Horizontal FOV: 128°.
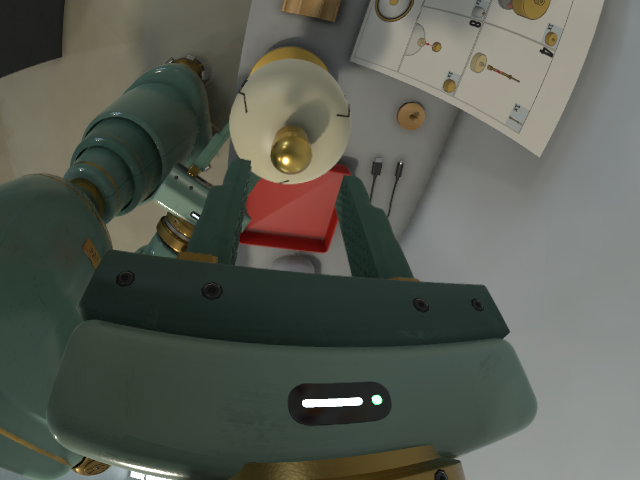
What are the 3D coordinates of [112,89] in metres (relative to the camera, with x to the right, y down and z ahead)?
(-0.937, -0.679, 0.934)

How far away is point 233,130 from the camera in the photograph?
201 mm

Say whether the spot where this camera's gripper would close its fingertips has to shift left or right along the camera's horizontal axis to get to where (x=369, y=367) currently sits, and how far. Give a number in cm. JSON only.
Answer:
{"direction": "right", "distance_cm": 2.3}

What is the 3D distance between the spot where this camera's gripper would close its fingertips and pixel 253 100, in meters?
0.083

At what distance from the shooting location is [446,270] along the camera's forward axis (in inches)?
17.95

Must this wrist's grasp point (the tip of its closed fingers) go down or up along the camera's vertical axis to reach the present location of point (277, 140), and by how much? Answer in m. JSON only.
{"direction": "up", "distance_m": 0.031}

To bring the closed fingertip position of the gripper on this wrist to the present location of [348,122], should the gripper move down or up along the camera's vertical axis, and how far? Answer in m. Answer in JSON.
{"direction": "up", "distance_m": 0.060}

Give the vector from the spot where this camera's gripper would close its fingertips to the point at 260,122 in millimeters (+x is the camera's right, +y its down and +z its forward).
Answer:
(-28, -52, 37)

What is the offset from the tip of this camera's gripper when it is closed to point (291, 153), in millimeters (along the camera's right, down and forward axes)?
(-4, -22, 17)

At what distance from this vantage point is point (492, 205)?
36.2 cm

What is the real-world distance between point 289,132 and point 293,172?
26mm

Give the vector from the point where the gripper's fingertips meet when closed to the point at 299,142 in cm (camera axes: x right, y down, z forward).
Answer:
(0.1, -2.9, 1.7)

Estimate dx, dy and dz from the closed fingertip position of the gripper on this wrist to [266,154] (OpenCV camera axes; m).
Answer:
(-0.026, -0.032, 0.052)

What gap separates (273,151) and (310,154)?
2.3cm

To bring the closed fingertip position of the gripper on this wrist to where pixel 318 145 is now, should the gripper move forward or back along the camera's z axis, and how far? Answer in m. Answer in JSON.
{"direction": "forward", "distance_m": 0.052}

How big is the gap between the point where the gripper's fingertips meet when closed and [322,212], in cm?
40.7

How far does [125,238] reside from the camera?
1.470m

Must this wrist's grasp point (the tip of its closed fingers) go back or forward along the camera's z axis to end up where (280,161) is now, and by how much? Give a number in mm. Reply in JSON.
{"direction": "forward", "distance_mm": 20}

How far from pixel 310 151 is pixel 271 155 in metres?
0.024

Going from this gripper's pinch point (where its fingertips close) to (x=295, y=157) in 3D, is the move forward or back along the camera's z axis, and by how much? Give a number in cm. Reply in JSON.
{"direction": "forward", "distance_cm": 1.8}
